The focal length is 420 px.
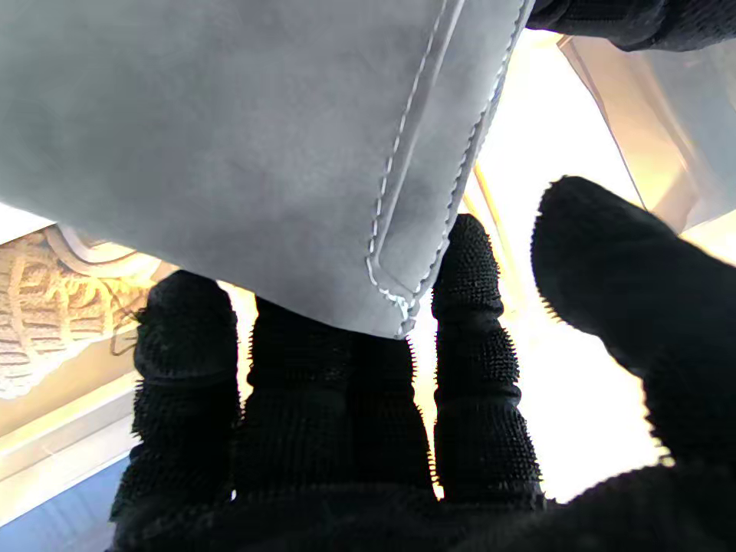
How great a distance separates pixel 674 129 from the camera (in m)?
0.729

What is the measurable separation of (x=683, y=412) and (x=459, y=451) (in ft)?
0.186

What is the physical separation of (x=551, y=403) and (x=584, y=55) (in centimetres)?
58.0

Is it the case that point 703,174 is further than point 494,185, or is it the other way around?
point 703,174

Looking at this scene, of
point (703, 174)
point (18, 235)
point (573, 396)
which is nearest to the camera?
point (18, 235)

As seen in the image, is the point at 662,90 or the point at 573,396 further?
the point at 662,90

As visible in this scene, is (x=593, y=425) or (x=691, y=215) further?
(x=691, y=215)

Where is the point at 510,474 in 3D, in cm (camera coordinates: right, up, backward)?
(3.3, -4.5, -9.5)

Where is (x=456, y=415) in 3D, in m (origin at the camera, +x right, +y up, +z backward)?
(0.022, -0.035, -0.105)

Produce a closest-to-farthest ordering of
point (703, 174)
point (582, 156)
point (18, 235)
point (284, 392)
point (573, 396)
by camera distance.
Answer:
point (284, 392), point (18, 235), point (573, 396), point (582, 156), point (703, 174)

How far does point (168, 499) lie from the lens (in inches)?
3.18

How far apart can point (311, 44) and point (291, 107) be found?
0.040ft

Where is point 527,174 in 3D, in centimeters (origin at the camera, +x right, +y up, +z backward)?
(23.9, 15.2, -62.0)

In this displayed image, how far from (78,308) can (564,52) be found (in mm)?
794

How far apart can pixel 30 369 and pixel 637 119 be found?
93.1cm

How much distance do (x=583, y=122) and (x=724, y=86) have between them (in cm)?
38.2

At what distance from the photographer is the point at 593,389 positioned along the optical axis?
599mm

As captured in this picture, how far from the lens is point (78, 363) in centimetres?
44.6

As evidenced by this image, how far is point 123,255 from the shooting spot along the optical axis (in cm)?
47.8

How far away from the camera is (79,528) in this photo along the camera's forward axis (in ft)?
1.411

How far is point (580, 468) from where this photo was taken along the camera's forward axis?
0.574 meters

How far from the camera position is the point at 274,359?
0.092 meters

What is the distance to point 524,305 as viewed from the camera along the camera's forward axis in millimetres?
584
